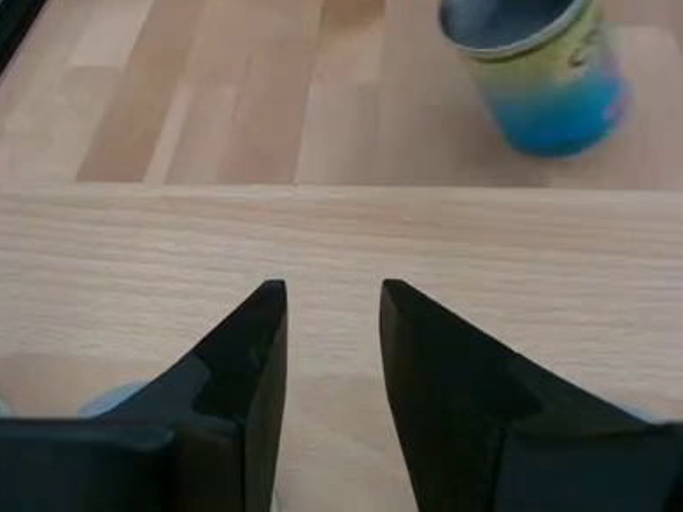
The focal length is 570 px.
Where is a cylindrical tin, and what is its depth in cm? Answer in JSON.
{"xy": [521, 9], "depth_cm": 25.6}
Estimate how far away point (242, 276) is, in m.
0.253
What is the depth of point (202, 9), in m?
0.450
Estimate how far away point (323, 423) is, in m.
0.211
